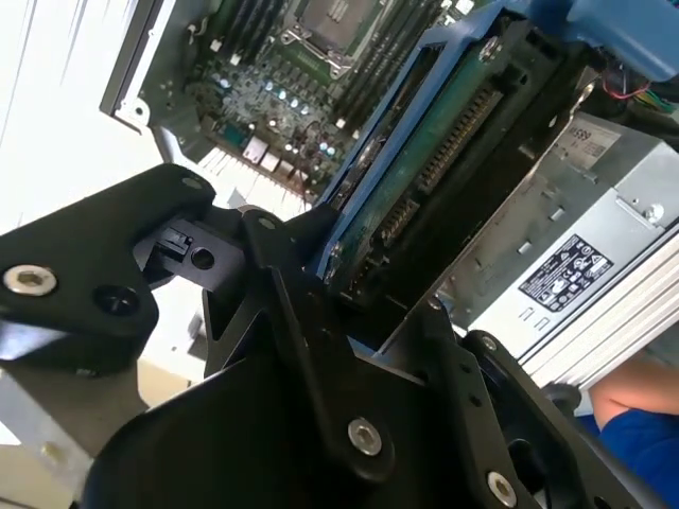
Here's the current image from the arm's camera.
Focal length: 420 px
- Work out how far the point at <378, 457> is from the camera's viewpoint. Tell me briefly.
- It's roughly 64mm from the lens.
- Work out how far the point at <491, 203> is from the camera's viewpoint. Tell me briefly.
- It's roughly 107mm from the lens.
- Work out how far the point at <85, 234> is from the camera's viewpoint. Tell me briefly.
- It's roughly 79mm from the lens.
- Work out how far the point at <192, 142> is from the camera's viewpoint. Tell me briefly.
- It's roughly 360mm from the lens.
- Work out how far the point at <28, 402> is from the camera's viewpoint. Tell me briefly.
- It's roughly 60mm from the lens.
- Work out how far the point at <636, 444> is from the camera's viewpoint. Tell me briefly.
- It's roughly 705mm from the lens.
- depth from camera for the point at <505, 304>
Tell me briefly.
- Somewhere near 373mm.
